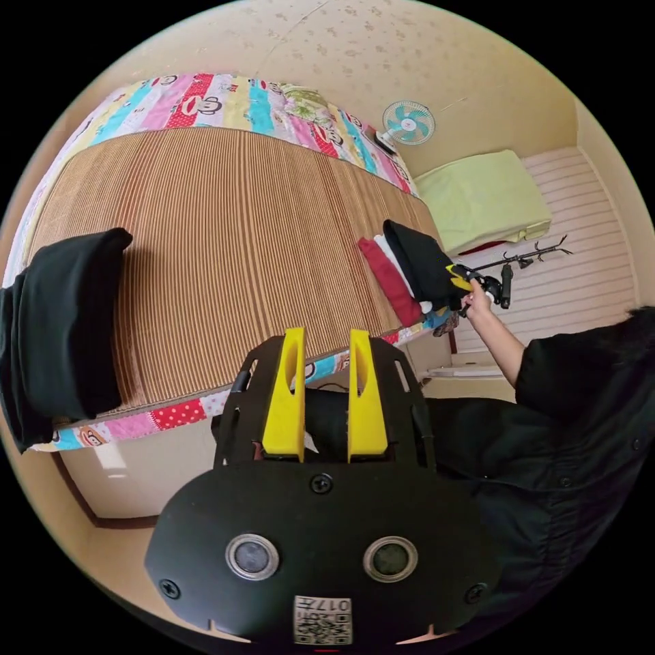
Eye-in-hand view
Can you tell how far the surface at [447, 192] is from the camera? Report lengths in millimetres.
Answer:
1509
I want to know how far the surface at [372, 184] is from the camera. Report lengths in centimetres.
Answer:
74.9
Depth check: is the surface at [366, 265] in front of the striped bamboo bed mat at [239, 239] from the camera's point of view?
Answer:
No
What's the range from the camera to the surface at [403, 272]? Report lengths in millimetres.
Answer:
607
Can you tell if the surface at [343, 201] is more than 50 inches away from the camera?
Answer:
No
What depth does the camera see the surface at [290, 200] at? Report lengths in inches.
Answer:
18.8
